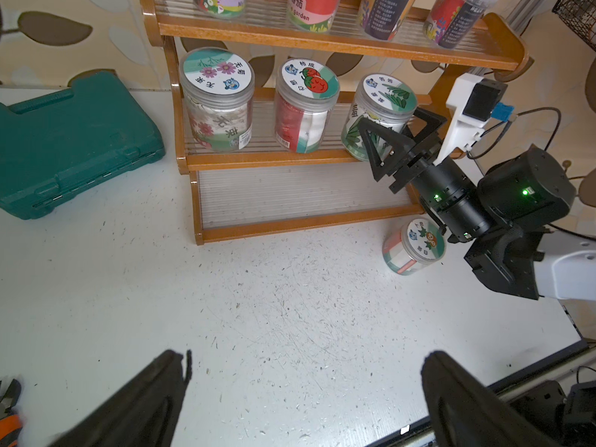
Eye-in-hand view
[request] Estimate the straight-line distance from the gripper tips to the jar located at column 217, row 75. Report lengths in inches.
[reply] Around 12 in, I'd say.
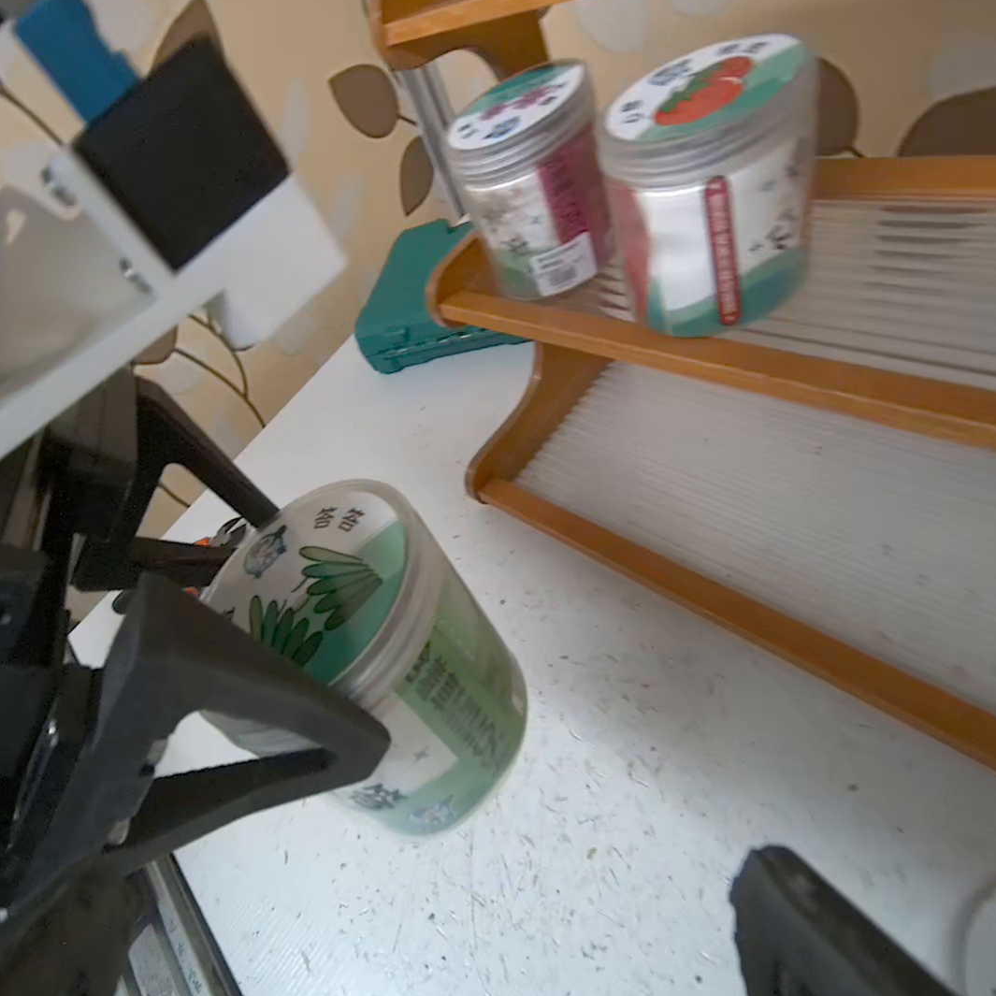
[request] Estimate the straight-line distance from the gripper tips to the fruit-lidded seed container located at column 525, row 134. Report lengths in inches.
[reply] Around 13 in, I'd say.
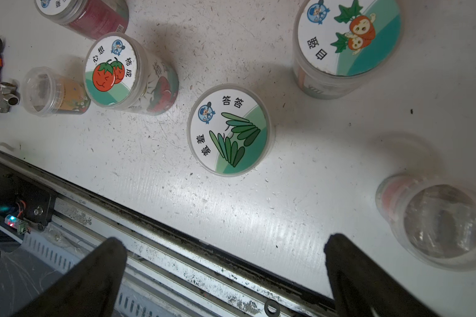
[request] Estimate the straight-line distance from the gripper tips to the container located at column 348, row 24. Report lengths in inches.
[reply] Around 7 in, I'd say.
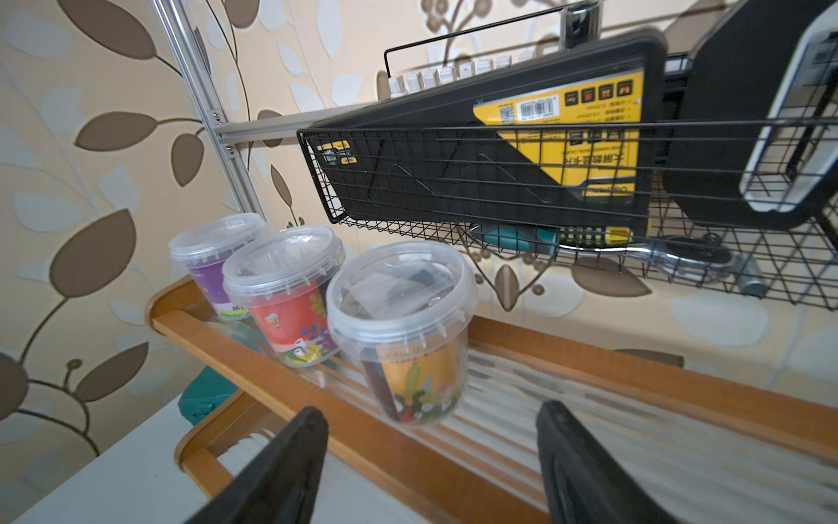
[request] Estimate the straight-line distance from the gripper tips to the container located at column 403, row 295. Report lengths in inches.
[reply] Around 2 in, I'd say.
